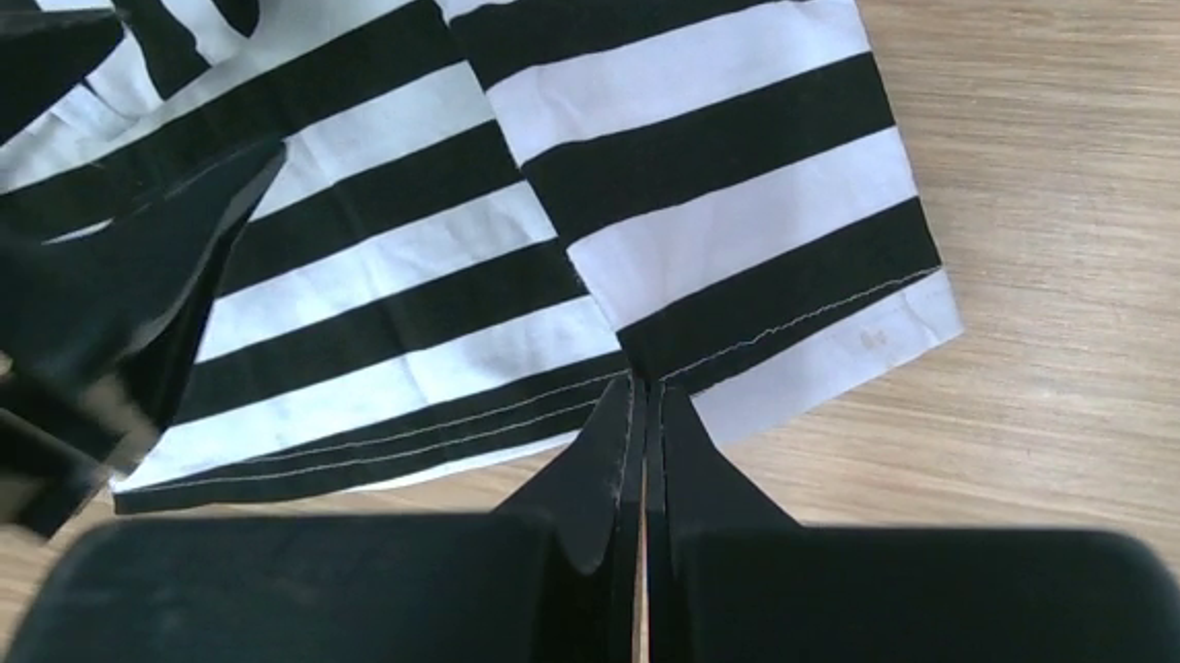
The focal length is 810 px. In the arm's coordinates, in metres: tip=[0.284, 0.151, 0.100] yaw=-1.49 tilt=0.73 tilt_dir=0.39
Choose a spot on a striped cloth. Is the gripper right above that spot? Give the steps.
Striped cloth: at (550, 48)
Where the gripper would land: (719, 323)
Gap right in the picture: about -0.045 m
Gap up in the picture: about 0.070 m
Picture right, in the arm's axes = (cos(yaw), sin(yaw)) = (cos(-1.49), sin(-1.49)) = (0.081, -0.997)
Picture up, in the arm's axes = (-sin(yaw), cos(yaw)) = (0.997, 0.081)
Move = gap right * picture right + gap up * picture up = -0.045 * (0.081, -0.997) + 0.070 * (0.997, 0.081) = (0.066, 0.051) m
Goal = tip + move = (0.284, 0.151) + (0.066, 0.051) = (0.350, 0.202) m
Length of the move = sqrt(0.066^2 + 0.051^2) = 0.083 m
Lined up (within 0.02 m)? 0.083 >= 0.02, so no
